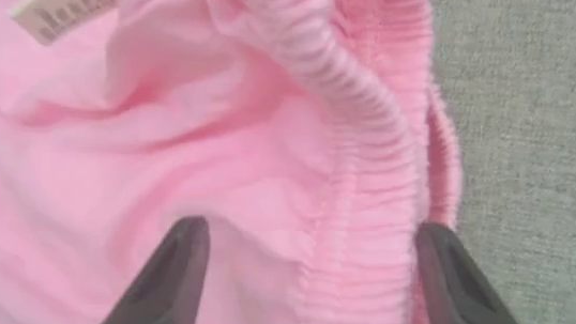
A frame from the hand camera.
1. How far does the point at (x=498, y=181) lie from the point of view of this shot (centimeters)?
13.9cm.
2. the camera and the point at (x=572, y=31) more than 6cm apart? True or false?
True.
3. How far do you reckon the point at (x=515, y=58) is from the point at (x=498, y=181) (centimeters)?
3.7cm.
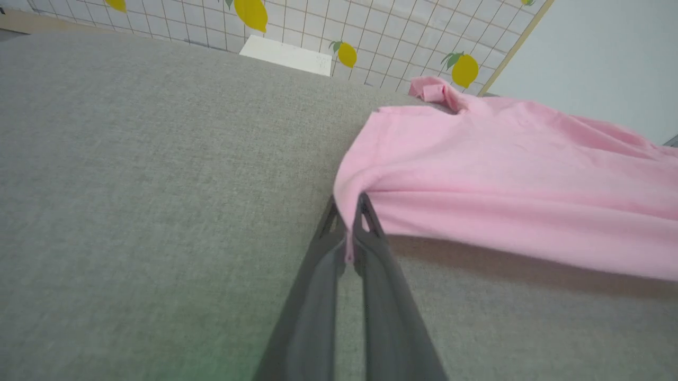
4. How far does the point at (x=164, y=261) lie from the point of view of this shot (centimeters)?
11.3cm.
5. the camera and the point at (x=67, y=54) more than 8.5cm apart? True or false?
True.
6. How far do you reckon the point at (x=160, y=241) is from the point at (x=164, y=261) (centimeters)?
1.0cm.
